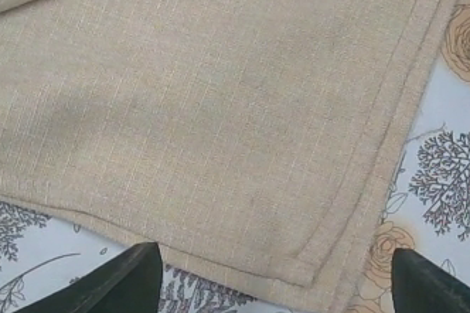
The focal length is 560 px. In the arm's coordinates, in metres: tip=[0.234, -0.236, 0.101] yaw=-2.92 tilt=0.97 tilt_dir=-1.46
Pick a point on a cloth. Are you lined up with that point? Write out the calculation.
Cloth: at (172, 46)
Going straight down, the gripper lands at: (245, 251)
Gap right in the image ≈ -0.031 m
Gap up in the image ≈ 0.084 m
Image right, in the arm's axes = (cos(yaw), sin(yaw)) = (cos(-2.92), sin(-2.92)) = (-0.976, -0.220)
Image up, in the arm's axes = (-sin(yaw), cos(yaw)) = (0.220, -0.976)
Move = gap right × image right + gap up × image up = -0.031 × (-0.976, -0.220) + 0.084 × (0.220, -0.976) = (0.049, -0.075) m
Target = tip + move = (0.234, -0.236) + (0.049, -0.075) = (0.283, -0.311) m
Distance to move = √(0.049² + (-0.075)²) = 0.090 m
Lined up (within 0.02 m)? 0.090 ≥ 0.02, so no
